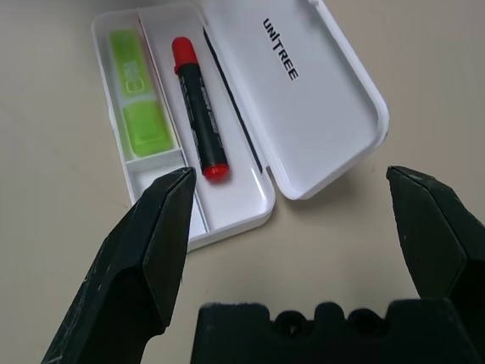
how wide the marker at x=198, y=109 is (millimetres)? Answer in JSON.
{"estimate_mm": 16}
what's the real distance the marker at x=198, y=109 to the highlighter at x=136, y=93
Report lengths in millimetres. Answer in JSON.
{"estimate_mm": 45}
Let me know the depth of the highlighter at x=136, y=93. Report lengths in millimetres. Answer in JSON.
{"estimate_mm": 231}
